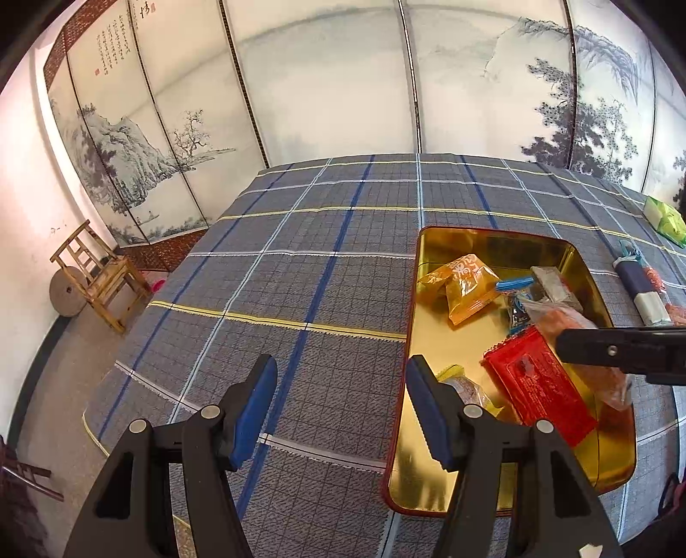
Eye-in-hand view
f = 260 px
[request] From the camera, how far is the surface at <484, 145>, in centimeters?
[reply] 59.6 centimeters
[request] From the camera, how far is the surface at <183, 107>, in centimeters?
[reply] 68.5 centimeters
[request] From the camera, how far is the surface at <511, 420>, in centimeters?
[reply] 15.0 centimeters
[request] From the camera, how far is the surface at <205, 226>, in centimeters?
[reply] 115.1 centimeters
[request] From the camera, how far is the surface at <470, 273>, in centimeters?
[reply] 21.0 centimeters
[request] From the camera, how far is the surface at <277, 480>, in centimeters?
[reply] 15.2 centimeters
